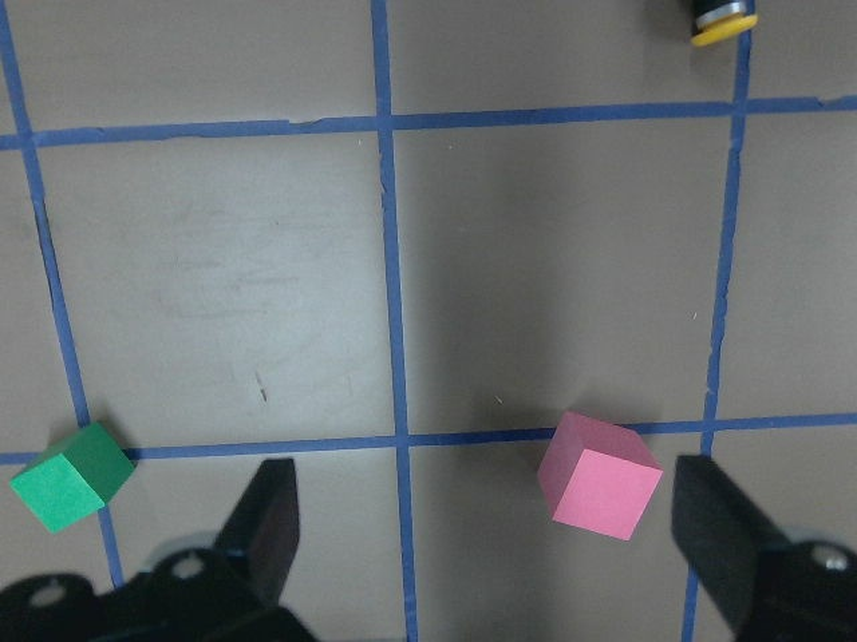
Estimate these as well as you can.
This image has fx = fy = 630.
Which side edge of the image does the pink cube at (599, 474) fail to be nearer to than the green cube at (72, 480), right or left? -> left
Which side of the pink cube at (599, 474) needs a block so the green cube at (72, 480) can't slide sideways into it, left or right, from the camera's view? -> left
